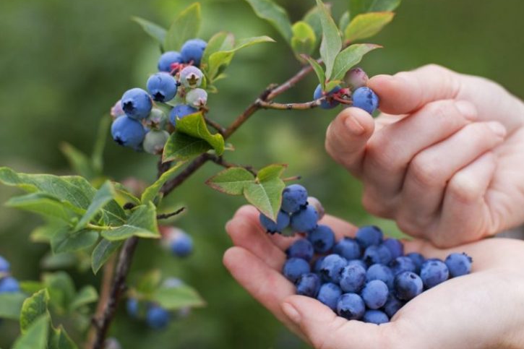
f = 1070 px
**Question:** How far off is the green leaf @ column 328, row 37 from whoever took this picture in cm? Digits only.
**Answer:** 48.0

**Question:** What's the depth to the pile of blueberries in palm @ column 353, row 264 in cm? Digits only.
**Answer:** 53.3

**Question:** From this vantage point, how far off is pixel column 470, row 200 in cm? Digits only.
**Answer:** 56.5

